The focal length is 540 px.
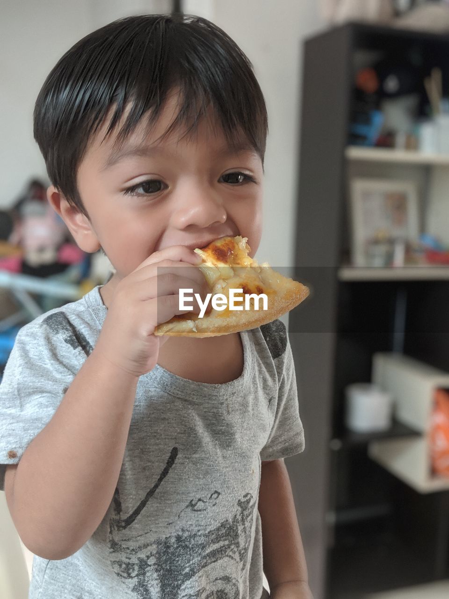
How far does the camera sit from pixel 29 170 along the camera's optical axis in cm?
100

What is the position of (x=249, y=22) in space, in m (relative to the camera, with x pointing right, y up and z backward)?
(0.03, 0.36, -0.70)

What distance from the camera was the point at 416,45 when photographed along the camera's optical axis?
43.6 inches

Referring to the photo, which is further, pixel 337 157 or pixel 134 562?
pixel 337 157

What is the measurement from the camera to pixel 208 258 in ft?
0.86

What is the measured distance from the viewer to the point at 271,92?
99 centimetres

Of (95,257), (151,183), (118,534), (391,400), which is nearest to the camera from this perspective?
(151,183)

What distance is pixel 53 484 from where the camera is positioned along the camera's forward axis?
277 mm

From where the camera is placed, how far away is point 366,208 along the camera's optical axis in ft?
3.80

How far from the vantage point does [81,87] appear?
0.88 ft

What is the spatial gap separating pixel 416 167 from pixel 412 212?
12 centimetres

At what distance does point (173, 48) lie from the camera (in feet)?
0.93

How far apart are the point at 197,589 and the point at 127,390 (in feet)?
0.52

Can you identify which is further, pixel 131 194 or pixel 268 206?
pixel 268 206

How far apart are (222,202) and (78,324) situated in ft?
0.41

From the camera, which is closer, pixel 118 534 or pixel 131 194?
pixel 131 194

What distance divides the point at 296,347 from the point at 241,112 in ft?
0.53

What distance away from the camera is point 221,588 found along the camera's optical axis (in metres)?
0.35

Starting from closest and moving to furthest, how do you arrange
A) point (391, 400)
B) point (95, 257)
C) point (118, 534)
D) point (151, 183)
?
1. point (151, 183)
2. point (118, 534)
3. point (95, 257)
4. point (391, 400)

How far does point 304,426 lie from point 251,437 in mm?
113

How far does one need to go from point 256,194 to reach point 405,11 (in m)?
1.03

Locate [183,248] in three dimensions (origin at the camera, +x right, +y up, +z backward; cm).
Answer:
(-2, 2, -26)

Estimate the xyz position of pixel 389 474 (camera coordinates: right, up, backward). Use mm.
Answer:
(420, -446, -1380)
